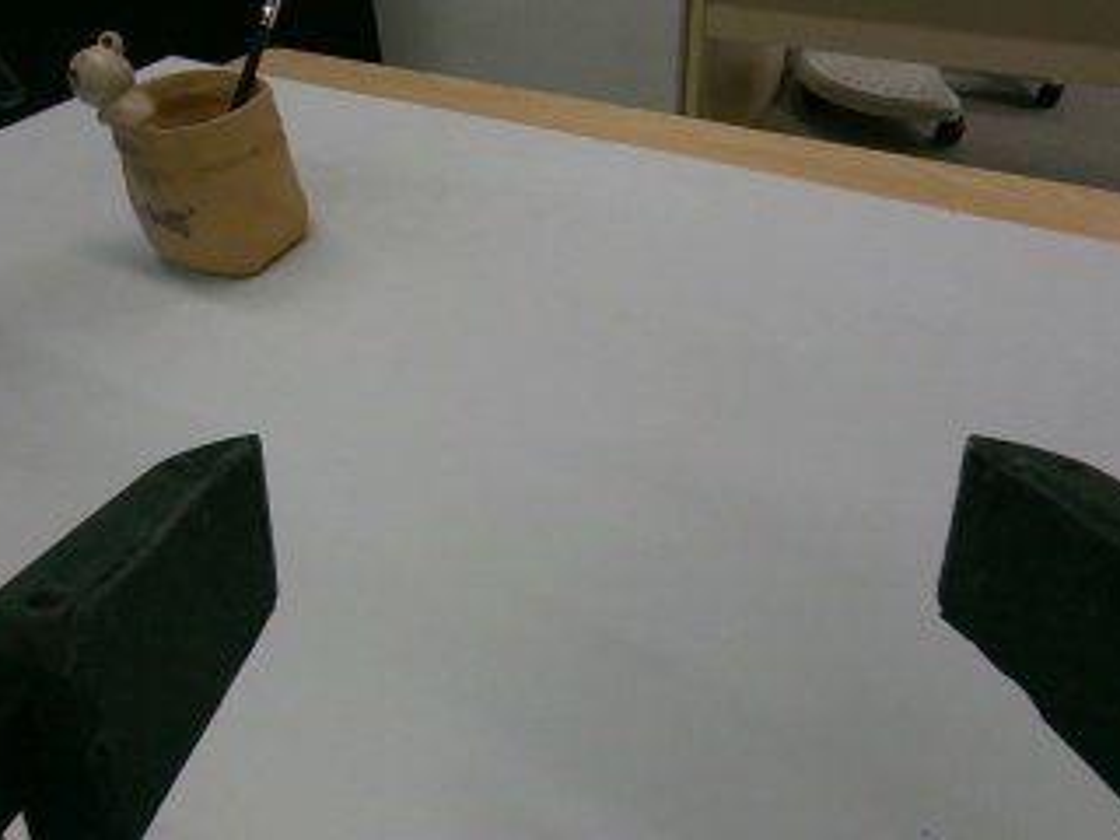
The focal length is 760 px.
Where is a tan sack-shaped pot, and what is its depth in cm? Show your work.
Pixel: (215, 197)
Edges: (178, 74), (242, 275)
Size in pixels = √((242 - 178)² + (275 - 74)²) = 211 px
True size ≈ 10.4 cm
Depth = focal length · true size / size in pixels = 760 · 10.4 / 211 = 37.5 cm
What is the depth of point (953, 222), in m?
0.371
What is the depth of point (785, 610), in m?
0.224
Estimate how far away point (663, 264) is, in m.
0.360
